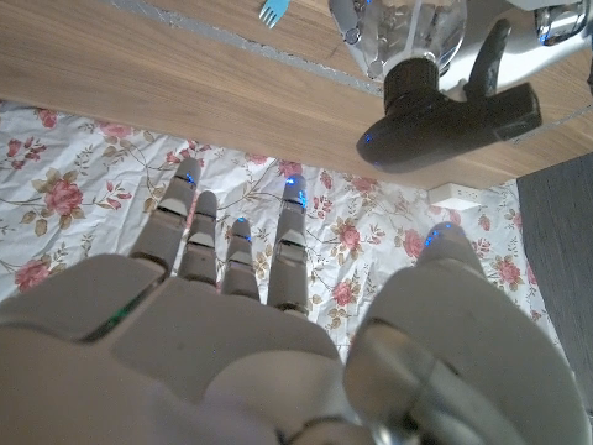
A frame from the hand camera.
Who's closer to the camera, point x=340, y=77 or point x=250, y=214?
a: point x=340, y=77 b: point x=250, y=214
a
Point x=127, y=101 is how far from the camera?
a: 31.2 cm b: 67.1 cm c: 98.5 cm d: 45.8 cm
d
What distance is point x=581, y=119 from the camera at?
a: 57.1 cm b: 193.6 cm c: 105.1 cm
a
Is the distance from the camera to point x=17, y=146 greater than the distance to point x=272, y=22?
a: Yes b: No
a
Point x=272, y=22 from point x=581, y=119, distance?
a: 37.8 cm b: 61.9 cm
b
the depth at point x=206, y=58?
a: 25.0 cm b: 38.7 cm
b
